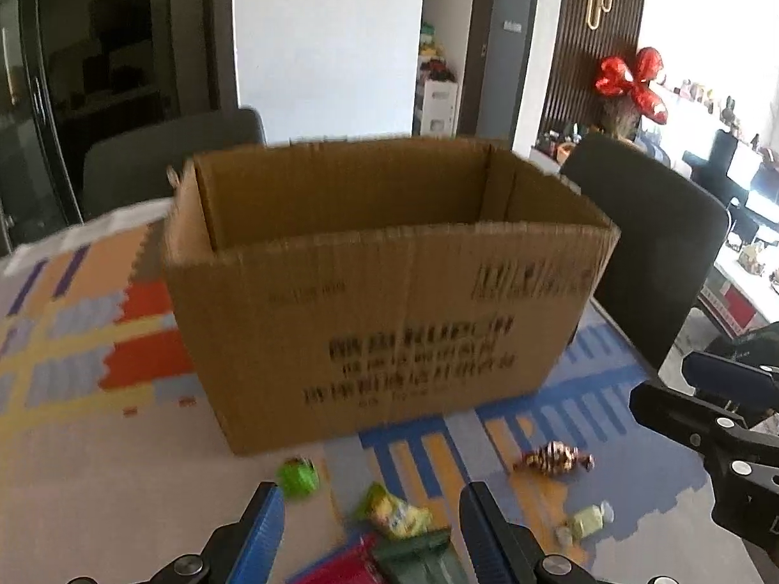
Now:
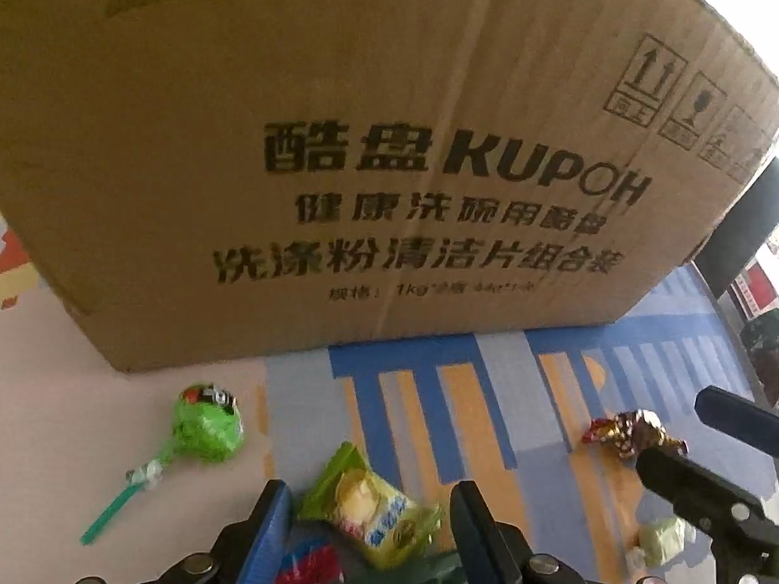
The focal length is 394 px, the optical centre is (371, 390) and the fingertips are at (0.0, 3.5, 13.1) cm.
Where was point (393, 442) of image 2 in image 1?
[399, 479]
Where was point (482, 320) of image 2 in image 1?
[444, 406]
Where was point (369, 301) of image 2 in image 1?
[378, 406]
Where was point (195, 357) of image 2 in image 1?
[287, 443]
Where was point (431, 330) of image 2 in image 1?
[415, 416]
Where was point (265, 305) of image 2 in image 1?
[326, 413]
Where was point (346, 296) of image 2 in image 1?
[366, 405]
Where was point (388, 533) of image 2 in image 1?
[401, 523]
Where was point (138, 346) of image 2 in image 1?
[257, 439]
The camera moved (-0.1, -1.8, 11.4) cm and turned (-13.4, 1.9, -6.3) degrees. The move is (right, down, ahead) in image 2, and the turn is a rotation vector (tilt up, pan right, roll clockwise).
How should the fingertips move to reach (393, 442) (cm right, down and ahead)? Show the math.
Same point in image 1: (399, 479)
Lens distortion: too large to triangulate
Depth by eye ≈ 13.8 cm
Right of the camera = (x − centre x) × depth ÷ focal length = (393 − 371) × 13.8 ÷ 394 = 0.8 cm
Down from the camera = (y − centre y) × depth ÷ focal length = (442 − 390) × 13.8 ÷ 394 = 1.8 cm
From the fingertips = (right, down, depth) − fingertips = (0.8, 1.8, 13.8) − (0.0, 3.5, 13.1) = (0.8, -1.7, 0.7) cm
Between the fingers? maybe
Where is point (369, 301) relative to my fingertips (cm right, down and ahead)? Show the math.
Same point in image 1: (378, 406)
Lens distortion: too large to triangulate
Depth by eye ≈ 12.2 cm
Right of the camera = (x − centre x) × depth ÷ focal length = (369 − 371) × 12.2 ÷ 394 = -0.1 cm
Down from the camera = (y − centre y) × depth ÷ focal length = (301 − 390) × 12.2 ÷ 394 = -2.8 cm
From the fingertips = (right, down, depth) − fingertips = (-0.1, -2.8, 12.2) − (0.0, 3.5, 13.1) = (-0.1, -6.3, -0.9) cm
Between the fingers? no
